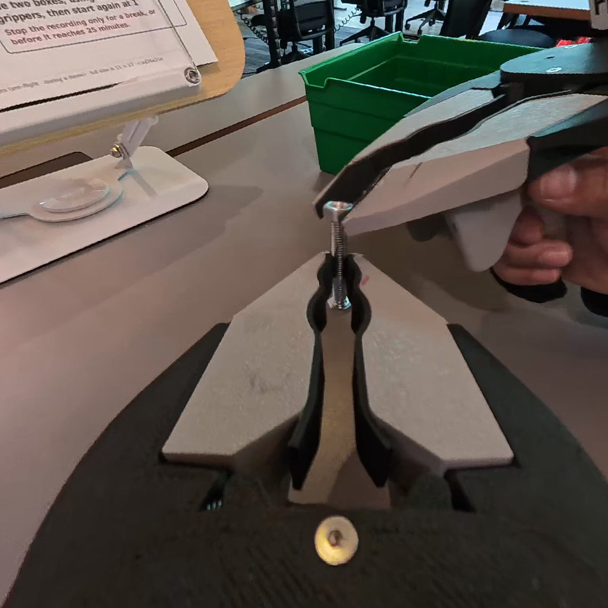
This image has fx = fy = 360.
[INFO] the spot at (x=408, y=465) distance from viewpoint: 2.6 inches
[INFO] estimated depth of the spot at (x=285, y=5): 104.8 inches
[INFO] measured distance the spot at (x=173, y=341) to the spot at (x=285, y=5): 130.9 inches
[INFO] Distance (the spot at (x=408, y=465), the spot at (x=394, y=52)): 20.9 inches
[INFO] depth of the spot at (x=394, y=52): 17.5 inches
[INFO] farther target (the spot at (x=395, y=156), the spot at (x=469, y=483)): The spot at (x=395, y=156)
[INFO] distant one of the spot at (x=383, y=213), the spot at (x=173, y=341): The spot at (x=173, y=341)
